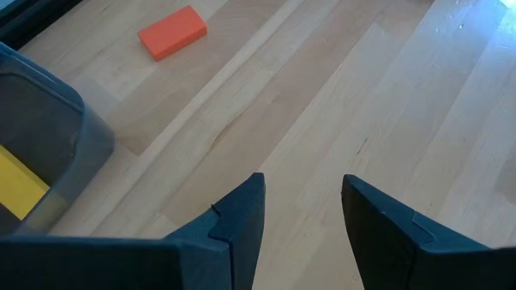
Can you tell me the distance from the gripper's fingers to the yellow block in mm? Number only.
235
